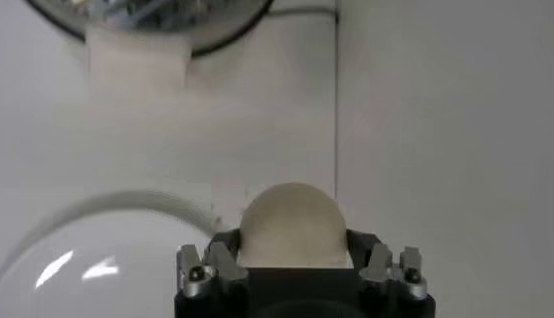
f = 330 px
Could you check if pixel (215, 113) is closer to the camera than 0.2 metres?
no

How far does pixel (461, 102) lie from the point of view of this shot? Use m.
0.316

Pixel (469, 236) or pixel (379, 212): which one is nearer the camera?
pixel (469, 236)

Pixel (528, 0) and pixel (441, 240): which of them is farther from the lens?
pixel (441, 240)

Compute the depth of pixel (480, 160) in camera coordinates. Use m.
0.293

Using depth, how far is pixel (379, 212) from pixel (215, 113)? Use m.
0.273

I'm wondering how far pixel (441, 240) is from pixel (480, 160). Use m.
0.093

